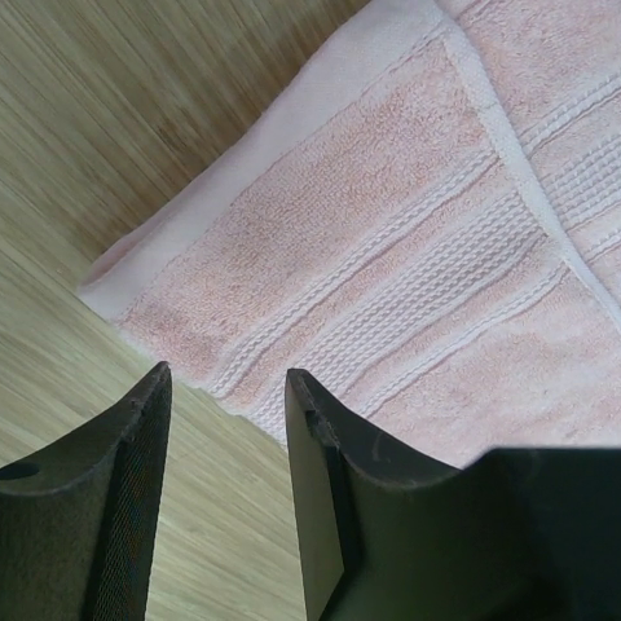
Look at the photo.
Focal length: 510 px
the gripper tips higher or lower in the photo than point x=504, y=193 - Lower.
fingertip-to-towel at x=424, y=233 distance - 3.6 in.
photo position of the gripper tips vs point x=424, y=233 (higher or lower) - Lower.
